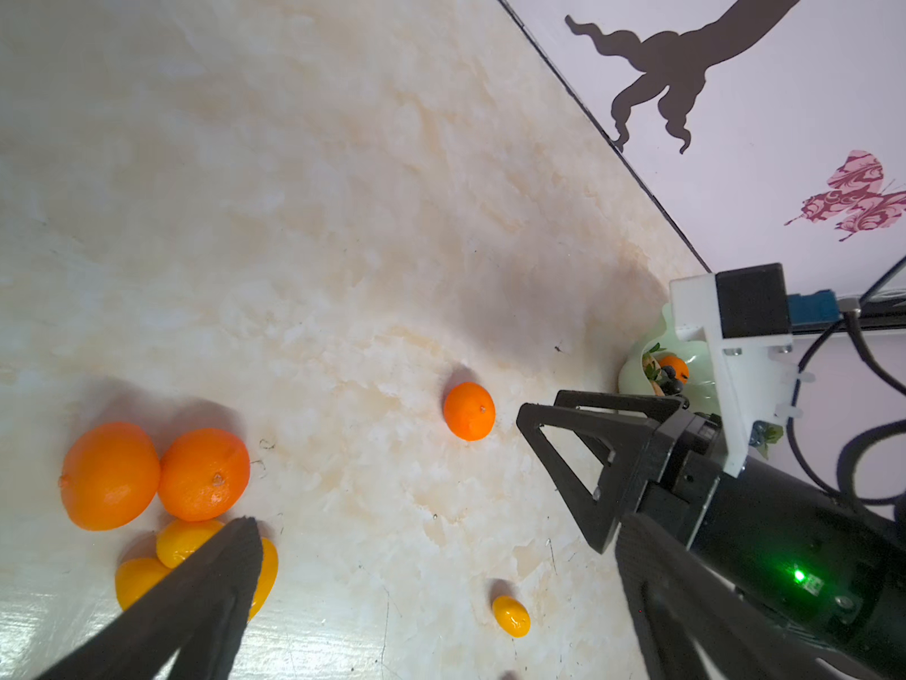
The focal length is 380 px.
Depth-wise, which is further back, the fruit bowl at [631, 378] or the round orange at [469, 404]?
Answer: fruit bowl
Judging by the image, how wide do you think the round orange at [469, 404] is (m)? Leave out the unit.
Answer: 0.040
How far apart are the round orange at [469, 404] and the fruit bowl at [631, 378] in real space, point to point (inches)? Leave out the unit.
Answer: 8.9
